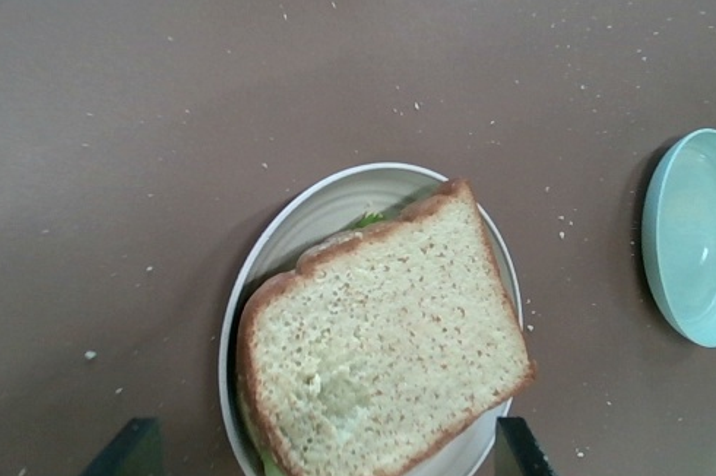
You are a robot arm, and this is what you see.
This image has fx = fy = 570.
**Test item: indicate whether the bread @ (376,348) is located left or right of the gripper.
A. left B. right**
B. right

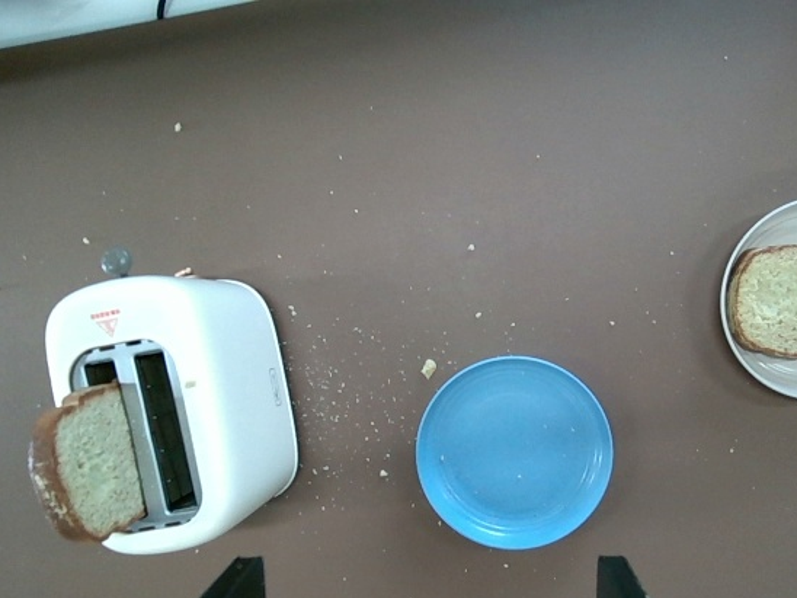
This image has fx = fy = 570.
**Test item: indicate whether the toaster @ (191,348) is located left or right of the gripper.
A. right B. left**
B. left

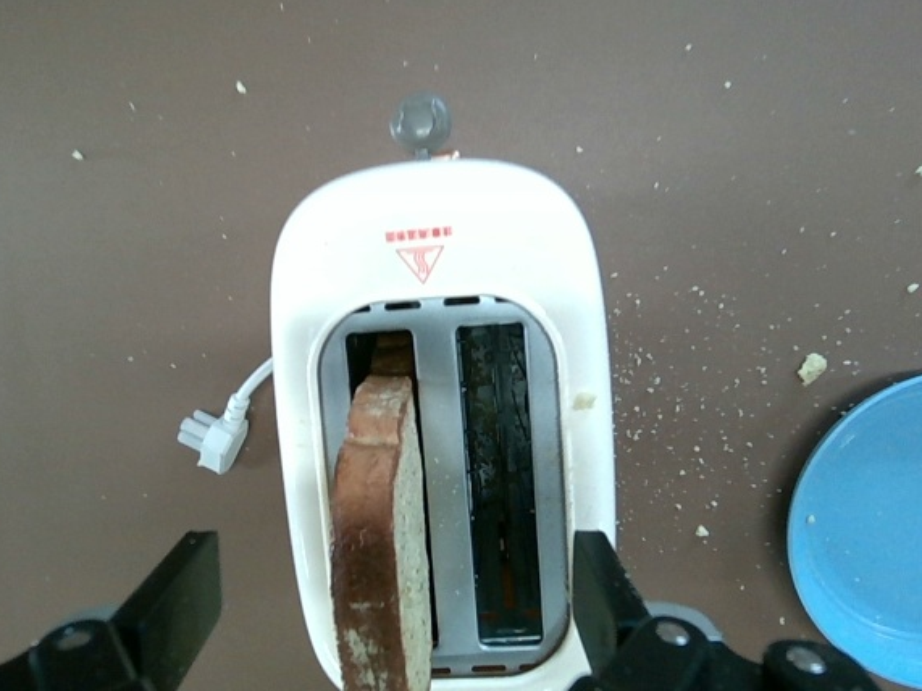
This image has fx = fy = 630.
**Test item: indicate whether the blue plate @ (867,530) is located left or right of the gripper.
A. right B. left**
A. right

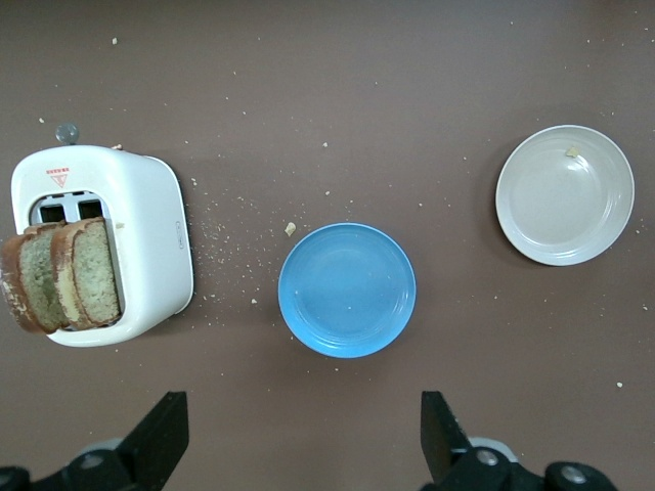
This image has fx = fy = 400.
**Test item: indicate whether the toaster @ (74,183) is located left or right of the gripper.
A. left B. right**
A. left

